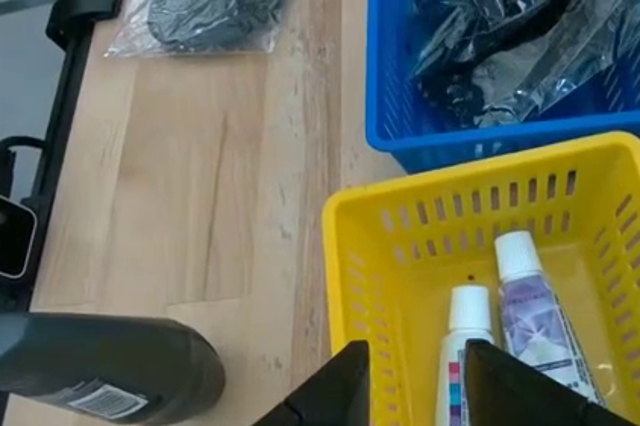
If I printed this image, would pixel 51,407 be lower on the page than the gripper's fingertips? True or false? True
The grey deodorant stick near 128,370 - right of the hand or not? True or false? False
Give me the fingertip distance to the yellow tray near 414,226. 9.5 centimeters
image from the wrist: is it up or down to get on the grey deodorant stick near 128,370 Down
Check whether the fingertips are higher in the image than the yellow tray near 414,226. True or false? False
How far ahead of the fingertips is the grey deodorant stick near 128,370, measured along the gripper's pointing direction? 4.8 centimeters
